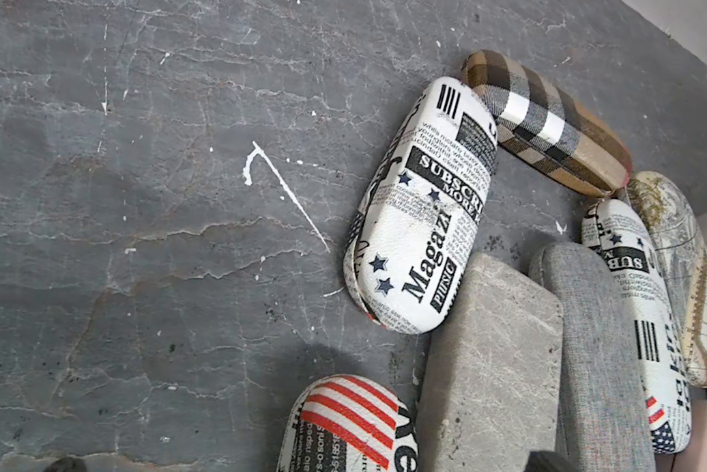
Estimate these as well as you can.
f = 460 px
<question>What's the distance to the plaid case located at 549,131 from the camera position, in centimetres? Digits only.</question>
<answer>32</answer>
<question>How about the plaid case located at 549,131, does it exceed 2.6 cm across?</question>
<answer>Yes</answer>
